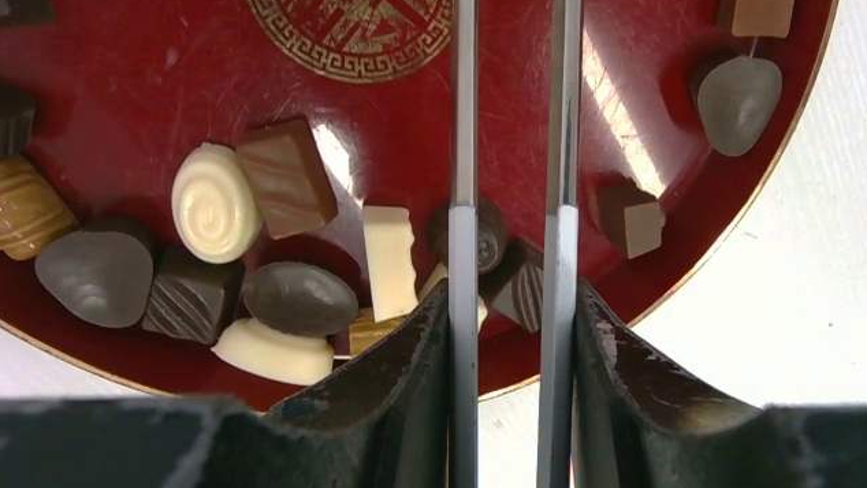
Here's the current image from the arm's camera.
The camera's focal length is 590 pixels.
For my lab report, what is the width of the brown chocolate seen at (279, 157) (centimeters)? roughly 2 cm
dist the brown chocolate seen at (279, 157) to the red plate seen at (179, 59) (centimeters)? roughly 4 cm
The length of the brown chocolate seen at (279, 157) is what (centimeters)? roughly 3 cm
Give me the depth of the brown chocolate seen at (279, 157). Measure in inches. roughly 7 in
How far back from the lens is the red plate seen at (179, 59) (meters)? roughly 0.18 m
